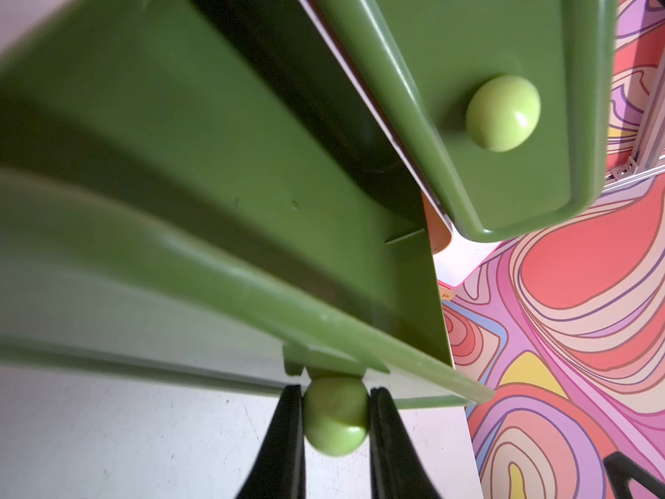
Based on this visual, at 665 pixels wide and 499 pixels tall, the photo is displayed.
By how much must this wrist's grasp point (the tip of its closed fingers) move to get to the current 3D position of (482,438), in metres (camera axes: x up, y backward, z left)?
(-0.324, -0.479, -0.311)

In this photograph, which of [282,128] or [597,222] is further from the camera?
[597,222]

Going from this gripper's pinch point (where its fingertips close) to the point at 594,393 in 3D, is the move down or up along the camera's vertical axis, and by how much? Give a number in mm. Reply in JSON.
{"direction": "down", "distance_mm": 199}

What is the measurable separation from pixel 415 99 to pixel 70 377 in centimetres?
18.4

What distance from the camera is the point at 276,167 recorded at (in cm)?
13.4

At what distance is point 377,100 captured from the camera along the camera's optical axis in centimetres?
10.5

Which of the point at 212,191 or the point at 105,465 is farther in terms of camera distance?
the point at 105,465

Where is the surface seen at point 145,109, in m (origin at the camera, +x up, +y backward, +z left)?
(0.043, -0.093, 0.060)

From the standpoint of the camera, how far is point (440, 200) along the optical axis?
0.147m

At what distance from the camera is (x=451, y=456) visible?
1.423ft

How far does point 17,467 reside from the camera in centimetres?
11.4

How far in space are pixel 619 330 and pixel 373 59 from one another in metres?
0.688

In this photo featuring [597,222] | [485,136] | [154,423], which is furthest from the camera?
[597,222]

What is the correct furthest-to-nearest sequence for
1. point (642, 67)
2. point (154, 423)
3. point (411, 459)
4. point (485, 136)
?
point (642, 67)
point (154, 423)
point (485, 136)
point (411, 459)

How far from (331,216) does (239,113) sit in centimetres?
6.6

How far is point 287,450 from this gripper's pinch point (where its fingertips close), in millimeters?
33

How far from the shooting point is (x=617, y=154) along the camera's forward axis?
522 mm

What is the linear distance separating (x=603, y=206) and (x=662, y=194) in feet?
0.291

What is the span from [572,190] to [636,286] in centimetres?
58.5

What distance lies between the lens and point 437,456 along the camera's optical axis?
0.394m

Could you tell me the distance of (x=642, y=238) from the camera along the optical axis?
1.670 feet

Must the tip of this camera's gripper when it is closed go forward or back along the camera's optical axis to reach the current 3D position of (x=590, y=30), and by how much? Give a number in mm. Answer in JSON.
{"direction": "back", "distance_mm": 18}

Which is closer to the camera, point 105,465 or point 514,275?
point 105,465

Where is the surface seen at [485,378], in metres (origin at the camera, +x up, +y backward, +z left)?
(-0.267, -0.605, -0.340)

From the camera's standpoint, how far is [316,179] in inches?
6.12

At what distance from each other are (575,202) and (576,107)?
63 mm

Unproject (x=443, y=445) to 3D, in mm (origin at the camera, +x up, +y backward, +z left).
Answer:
(-280, -422, -171)
